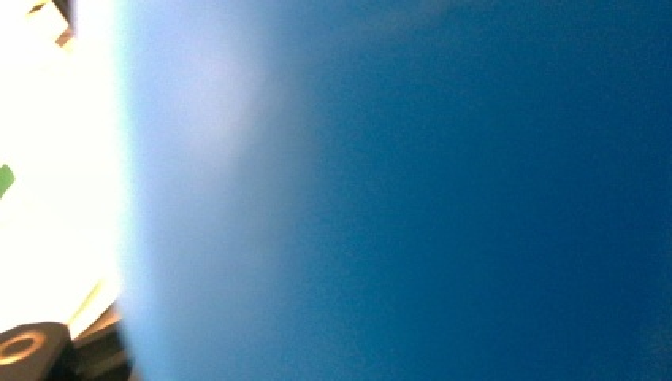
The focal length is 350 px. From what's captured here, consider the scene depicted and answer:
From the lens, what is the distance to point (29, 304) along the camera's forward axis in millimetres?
249

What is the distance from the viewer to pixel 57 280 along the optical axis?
263 millimetres

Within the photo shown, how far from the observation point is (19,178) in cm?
25.0

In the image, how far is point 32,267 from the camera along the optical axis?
0.824 feet

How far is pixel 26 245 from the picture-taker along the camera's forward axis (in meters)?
0.249

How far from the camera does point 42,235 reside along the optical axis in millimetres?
255

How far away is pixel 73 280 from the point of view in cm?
27.2
